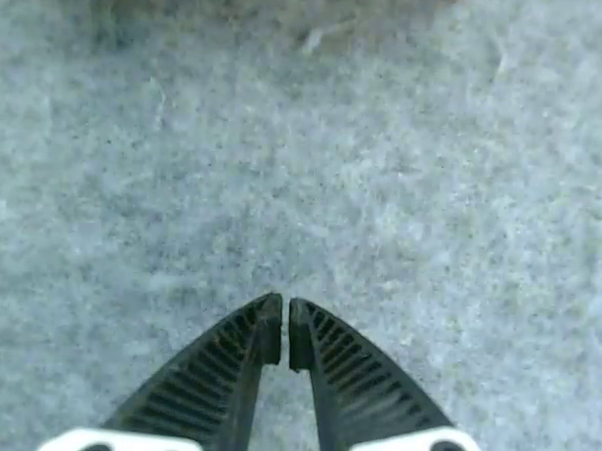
- From where this photo was taken, how far away is the spot at (188, 303)?
(A) 20.9 cm
(B) 8.9 cm
(C) 13.7 cm
(D) 31.8 cm
- (C) 13.7 cm
- From where this photo was taken, how far away is the spot at (578, 146)?
(A) 13.9 cm
(B) 8.9 cm
- (A) 13.9 cm
- From where this photo was taken, how far away is the spot at (76, 78)?
(A) 53.8 cm
(B) 28.4 cm
(C) 15.0 cm
(D) 102.0 cm
- (C) 15.0 cm
- From where this photo was taken, how far away is the spot at (408, 27)?
(A) 1.8 cm
(B) 3.6 cm
(C) 14.8 cm
(D) 7.3 cm
- (C) 14.8 cm
- From where this photo was taken, how far away is the spot at (516, 44)?
(A) 6.8 cm
(B) 30.9 cm
(C) 14.5 cm
(D) 3.2 cm
- (C) 14.5 cm
- From where this photo was taken, how far away is the spot at (365, 135)?
(A) 3.1 cm
(B) 14.3 cm
(C) 30.4 cm
(D) 6.7 cm
- (B) 14.3 cm
